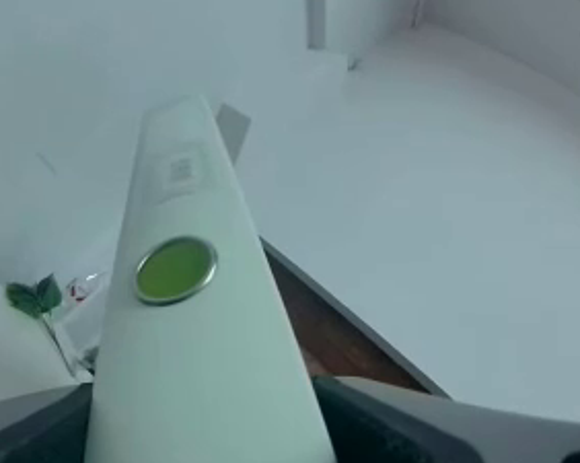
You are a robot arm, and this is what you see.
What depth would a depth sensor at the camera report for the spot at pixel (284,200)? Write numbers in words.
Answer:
One hundred five centimetres
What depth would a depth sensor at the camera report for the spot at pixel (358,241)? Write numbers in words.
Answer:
Ninety-seven centimetres
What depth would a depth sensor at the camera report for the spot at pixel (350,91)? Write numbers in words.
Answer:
One hundred thirty-three centimetres
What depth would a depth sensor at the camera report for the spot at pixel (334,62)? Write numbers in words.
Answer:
One hundred seventeen centimetres
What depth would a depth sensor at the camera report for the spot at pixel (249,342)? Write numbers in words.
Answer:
Eight centimetres
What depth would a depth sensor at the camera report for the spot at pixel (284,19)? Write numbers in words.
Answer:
One hundred centimetres
